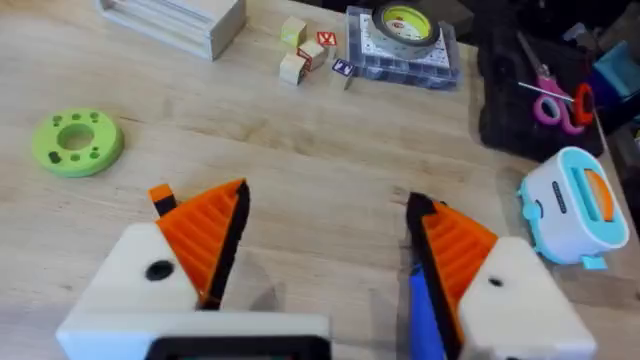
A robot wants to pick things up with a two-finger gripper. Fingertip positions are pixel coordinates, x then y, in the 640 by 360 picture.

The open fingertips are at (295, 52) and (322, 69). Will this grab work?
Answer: Yes

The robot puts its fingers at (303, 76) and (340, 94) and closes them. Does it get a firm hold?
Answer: No

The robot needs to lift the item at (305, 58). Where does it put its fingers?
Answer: [[293, 49], [322, 73]]

